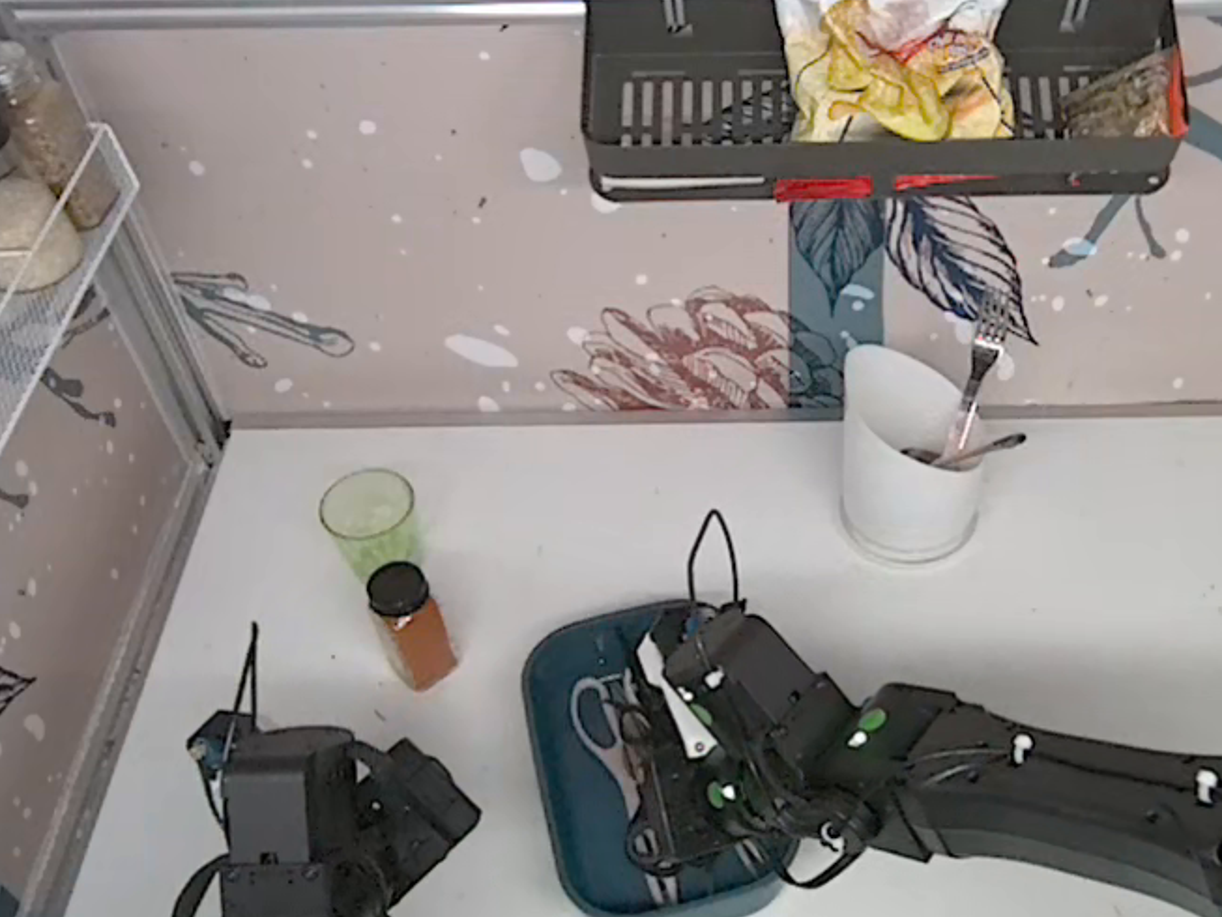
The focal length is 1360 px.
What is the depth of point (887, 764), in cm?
66.7
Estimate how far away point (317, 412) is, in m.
1.26
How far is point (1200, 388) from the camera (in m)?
1.26
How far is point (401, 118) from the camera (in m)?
1.06
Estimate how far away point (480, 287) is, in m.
1.19
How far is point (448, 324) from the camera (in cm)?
121.9
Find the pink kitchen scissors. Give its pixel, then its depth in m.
(603, 708), 1.017 m
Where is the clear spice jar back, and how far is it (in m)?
(55, 135), 0.865 m
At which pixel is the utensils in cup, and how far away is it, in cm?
(959, 450), 108.9 cm
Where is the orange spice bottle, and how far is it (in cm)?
(414, 625), 100.3 cm
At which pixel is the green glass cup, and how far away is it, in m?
(375, 515), 1.116 m
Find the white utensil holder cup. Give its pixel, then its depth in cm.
(899, 489), 101.0 cm
